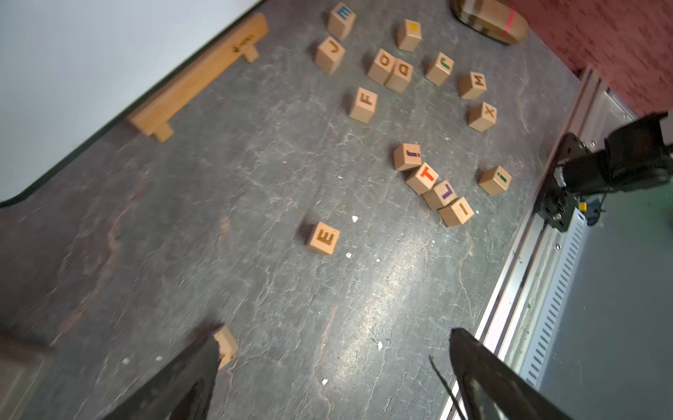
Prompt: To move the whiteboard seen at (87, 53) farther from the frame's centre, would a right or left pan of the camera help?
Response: right

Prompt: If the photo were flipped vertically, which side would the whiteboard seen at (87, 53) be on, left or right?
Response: left

